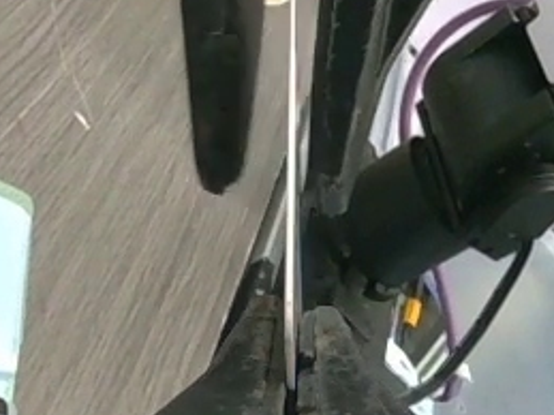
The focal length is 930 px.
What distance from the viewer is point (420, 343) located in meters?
0.494

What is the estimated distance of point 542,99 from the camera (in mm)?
382

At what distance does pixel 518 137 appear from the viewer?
1.267 feet

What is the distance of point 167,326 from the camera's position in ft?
1.160

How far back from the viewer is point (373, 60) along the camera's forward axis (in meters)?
0.136

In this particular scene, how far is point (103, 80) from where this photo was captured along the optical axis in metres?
0.400

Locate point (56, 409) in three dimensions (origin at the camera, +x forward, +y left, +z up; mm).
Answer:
(292, 69, -64)

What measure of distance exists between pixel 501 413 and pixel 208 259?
0.237 meters

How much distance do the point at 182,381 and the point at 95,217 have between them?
0.070 meters

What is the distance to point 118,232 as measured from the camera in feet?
1.177

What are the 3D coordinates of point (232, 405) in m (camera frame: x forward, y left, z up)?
(0.097, 0.005, -0.021)

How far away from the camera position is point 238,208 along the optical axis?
0.433 meters

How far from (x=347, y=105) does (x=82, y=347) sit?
0.203m

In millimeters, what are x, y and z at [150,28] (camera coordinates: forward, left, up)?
(450, 61, 86)

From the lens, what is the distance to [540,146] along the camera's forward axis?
0.389m

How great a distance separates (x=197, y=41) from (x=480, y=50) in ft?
0.962
